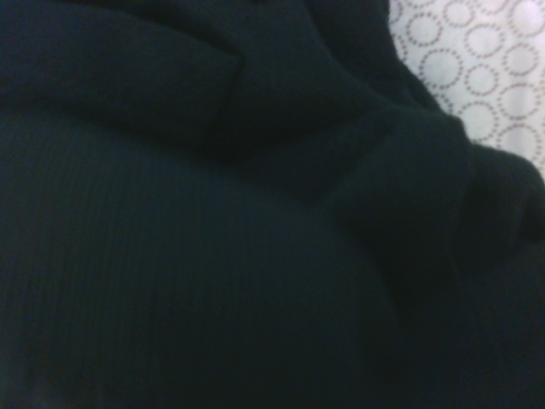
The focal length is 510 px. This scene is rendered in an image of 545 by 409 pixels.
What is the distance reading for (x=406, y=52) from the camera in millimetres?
226

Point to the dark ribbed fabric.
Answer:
(214, 214)
